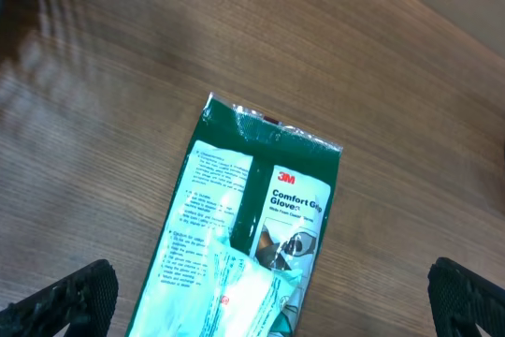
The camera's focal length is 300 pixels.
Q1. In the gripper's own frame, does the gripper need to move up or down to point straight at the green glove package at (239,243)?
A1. Down

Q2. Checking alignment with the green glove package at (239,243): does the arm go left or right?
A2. Left

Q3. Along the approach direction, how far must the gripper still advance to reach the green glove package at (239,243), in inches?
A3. 4.8 in

